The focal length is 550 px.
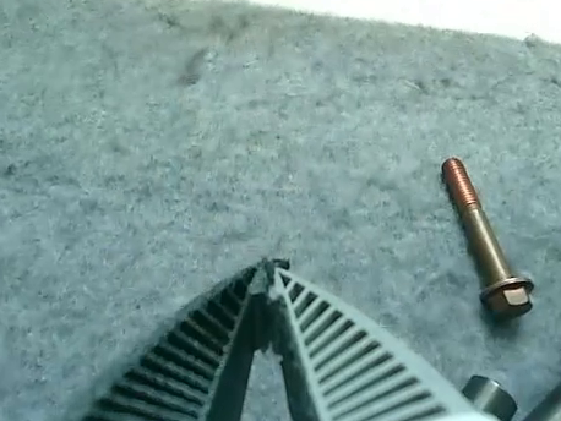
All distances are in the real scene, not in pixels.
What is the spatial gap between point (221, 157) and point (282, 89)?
0.05 metres

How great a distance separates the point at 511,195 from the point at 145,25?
0.700 ft

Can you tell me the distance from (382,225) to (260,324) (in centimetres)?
12.9

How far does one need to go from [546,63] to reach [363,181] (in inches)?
5.30

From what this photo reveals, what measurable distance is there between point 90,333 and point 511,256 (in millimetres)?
173

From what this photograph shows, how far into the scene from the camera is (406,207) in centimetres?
24.5

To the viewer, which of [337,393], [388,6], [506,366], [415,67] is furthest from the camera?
[388,6]

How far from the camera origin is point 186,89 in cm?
28.2

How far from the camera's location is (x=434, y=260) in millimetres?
231

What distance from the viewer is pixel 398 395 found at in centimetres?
8.8

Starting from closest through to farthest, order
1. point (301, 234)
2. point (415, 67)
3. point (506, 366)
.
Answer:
point (506, 366) → point (301, 234) → point (415, 67)

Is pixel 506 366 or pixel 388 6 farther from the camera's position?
pixel 388 6

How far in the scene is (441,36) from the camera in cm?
30.6

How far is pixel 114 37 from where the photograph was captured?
0.991ft

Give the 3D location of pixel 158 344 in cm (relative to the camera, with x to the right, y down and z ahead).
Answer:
(-2.2, 2.4, 10.0)

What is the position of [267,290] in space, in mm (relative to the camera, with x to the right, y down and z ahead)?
(-3, 18, 122)

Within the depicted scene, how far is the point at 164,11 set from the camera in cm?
31.4

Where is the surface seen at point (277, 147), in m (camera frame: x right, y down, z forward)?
(-0.001, -0.030, 0.262)

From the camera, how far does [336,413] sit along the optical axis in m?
0.09

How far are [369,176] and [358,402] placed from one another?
0.568 ft

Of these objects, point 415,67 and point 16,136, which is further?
point 415,67

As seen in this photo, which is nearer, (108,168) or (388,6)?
(108,168)

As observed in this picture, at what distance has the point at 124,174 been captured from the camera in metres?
0.25
